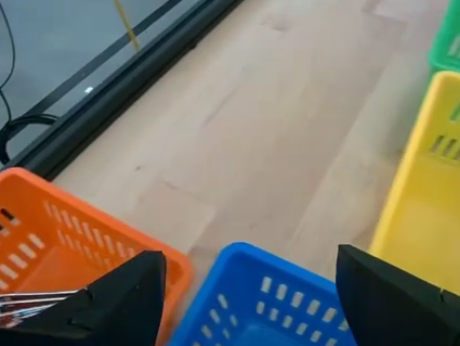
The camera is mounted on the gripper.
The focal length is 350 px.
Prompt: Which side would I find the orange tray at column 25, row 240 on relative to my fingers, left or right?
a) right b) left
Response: b

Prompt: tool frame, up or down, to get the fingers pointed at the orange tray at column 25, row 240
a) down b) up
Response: a

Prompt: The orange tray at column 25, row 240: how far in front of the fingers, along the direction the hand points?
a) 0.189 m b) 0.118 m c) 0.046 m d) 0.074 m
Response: d

